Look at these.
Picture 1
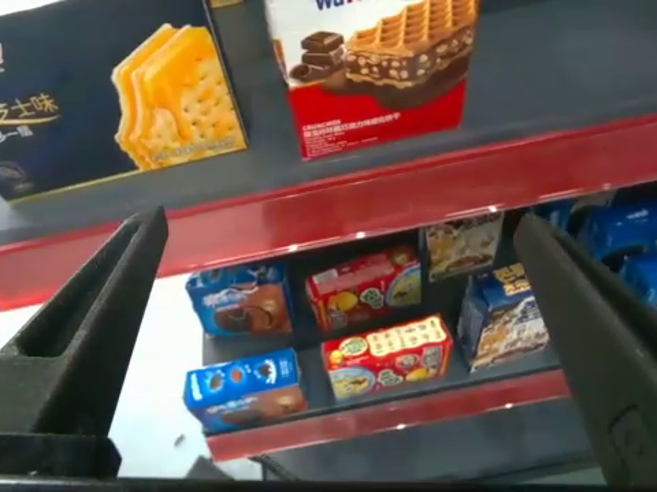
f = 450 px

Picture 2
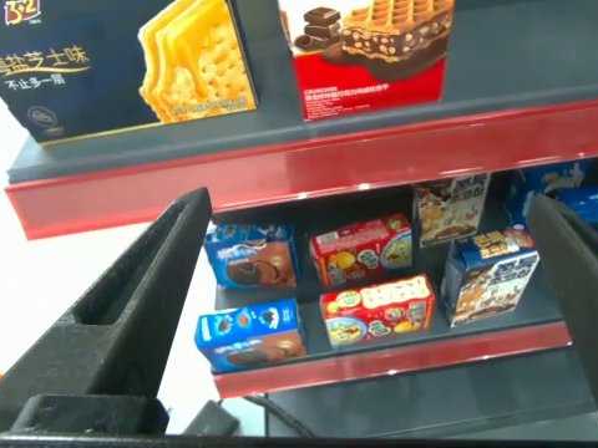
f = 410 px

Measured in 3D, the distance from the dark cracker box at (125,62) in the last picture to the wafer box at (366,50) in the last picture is 144 mm.
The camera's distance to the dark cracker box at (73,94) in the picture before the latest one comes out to 221 mm.
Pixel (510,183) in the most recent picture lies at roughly 621 mm from the camera.
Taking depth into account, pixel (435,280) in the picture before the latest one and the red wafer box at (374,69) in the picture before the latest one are 448 mm apart.
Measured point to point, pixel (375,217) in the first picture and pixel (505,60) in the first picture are 143 mm apart.
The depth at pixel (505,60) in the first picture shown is 299 mm.
